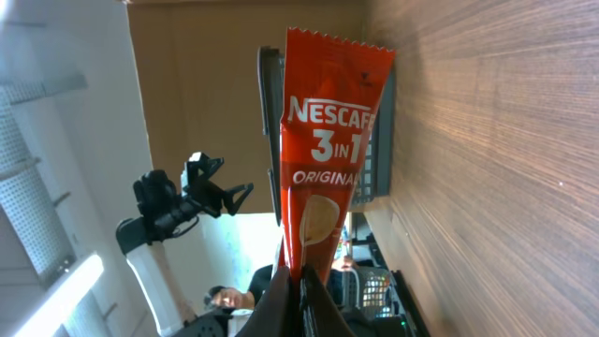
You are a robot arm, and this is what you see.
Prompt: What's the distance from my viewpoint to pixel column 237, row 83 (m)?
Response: 0.896m

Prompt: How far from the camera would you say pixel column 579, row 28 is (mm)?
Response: 210mm

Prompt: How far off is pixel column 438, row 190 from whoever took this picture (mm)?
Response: 452mm

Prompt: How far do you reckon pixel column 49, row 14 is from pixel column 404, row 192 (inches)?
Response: 126.9in

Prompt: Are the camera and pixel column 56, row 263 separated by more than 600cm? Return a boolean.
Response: false

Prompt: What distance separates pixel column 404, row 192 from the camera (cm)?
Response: 61.4cm

